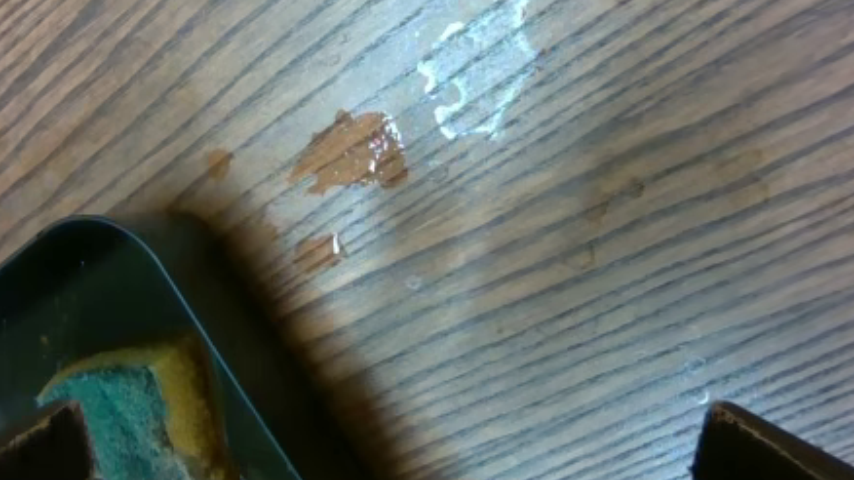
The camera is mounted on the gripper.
The lateral offset of the sponge @ (137, 389) from the gripper fingertips is 0.077 m to the left.
The remaining forward travel before the fingers are even with the sponge @ (137, 389) is 0.078 m.
